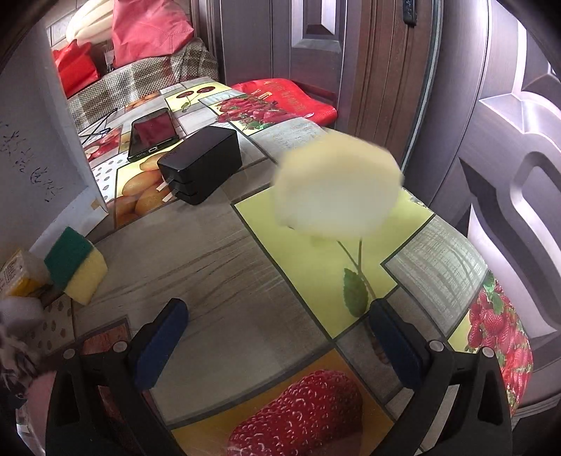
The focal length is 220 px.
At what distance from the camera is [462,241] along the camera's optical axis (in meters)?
0.12

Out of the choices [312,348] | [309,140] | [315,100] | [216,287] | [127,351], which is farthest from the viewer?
[315,100]

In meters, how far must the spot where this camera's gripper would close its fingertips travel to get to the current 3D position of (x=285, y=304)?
0.02

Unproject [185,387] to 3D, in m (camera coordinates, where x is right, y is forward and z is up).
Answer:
(-0.048, 0.086, -0.078)

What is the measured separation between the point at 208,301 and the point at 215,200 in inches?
3.34

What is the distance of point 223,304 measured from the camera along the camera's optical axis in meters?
0.12

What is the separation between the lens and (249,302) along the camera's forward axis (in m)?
0.12

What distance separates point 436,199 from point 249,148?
0.38 metres

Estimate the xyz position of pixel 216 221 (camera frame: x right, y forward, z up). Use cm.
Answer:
(-4.5, 15.3, 1.2)

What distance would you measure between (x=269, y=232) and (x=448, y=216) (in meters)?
0.40

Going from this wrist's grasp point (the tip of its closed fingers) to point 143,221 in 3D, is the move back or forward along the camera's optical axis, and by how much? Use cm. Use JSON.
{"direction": "forward", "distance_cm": 2.7}

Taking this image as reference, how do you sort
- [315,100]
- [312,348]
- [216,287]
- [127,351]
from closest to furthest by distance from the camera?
[127,351], [312,348], [216,287], [315,100]

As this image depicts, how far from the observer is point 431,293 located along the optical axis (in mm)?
108

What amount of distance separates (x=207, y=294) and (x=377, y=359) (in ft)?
0.33

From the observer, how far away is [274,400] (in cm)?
8.3

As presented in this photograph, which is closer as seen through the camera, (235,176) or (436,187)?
(235,176)

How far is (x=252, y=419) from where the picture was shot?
7.7 centimetres

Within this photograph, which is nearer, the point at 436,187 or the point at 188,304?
the point at 188,304

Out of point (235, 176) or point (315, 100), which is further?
point (315, 100)

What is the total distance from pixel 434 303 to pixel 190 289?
0.15 metres

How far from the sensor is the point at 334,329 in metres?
0.10

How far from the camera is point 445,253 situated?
0.12m

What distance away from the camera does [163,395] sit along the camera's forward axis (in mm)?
81

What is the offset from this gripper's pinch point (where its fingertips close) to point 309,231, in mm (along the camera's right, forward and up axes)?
(19, 12, 41)

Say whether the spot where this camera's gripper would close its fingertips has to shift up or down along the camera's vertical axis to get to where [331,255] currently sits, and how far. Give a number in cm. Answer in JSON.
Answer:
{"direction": "up", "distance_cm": 2.6}

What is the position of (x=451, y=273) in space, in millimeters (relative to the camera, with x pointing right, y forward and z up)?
(120, 112, -24)

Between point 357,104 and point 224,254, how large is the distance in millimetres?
310
